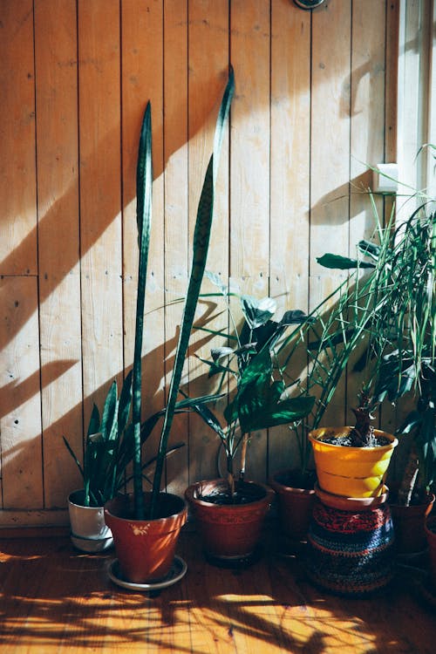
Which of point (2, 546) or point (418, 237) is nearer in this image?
point (418, 237)

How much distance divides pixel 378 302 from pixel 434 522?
785mm

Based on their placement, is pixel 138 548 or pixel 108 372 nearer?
pixel 138 548

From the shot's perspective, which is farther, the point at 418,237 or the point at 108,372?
the point at 108,372

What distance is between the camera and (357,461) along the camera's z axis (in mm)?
2027

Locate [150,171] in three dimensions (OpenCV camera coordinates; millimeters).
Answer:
(-245, -565, 2230)

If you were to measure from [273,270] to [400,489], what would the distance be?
99 centimetres

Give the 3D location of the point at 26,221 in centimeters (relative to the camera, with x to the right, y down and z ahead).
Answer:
(-77, -43, 247)

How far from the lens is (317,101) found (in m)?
2.51

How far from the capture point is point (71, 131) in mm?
2455

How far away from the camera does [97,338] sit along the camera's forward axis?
8.26ft

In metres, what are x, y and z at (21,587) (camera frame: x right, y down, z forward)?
(-0.67, 0.88, 2.08)

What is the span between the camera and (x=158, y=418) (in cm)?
234

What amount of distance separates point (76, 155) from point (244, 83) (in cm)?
74

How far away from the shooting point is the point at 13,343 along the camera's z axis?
98.6 inches

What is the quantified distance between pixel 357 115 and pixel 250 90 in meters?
0.45

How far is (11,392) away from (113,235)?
2.51ft

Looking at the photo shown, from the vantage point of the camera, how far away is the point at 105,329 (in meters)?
2.52

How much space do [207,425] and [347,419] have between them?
0.60 metres

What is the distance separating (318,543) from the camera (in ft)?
6.88

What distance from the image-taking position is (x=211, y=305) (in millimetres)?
2547
